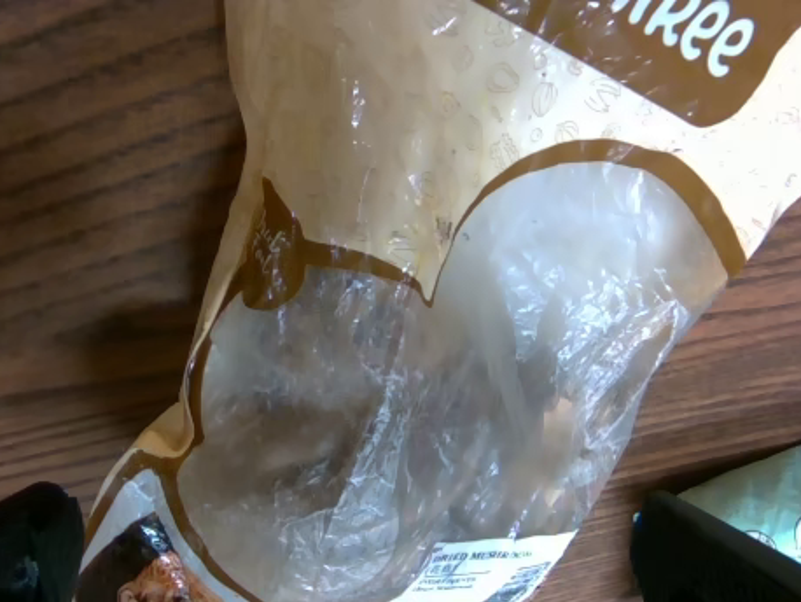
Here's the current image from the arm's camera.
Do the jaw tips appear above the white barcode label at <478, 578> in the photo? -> Yes.
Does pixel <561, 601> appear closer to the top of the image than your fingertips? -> No.
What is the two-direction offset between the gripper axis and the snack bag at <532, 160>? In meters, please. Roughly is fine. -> It's 0.03 metres right and 0.05 metres up.
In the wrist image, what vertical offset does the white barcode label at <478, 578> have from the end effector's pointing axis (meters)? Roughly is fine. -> 0.05 metres down.
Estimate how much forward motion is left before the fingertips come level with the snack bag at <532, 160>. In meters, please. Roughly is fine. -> Roughly 0.04 metres.
